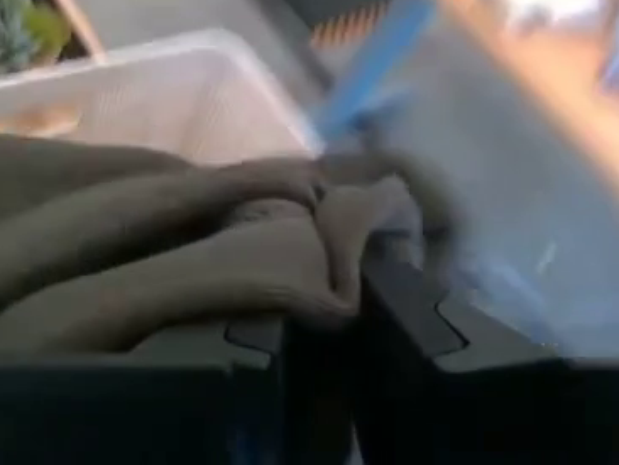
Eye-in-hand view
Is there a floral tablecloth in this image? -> No
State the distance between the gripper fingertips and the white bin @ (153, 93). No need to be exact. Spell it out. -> Twenty-nine centimetres
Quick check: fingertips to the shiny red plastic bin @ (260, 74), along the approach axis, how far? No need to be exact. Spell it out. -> No shiny red plastic bin visible
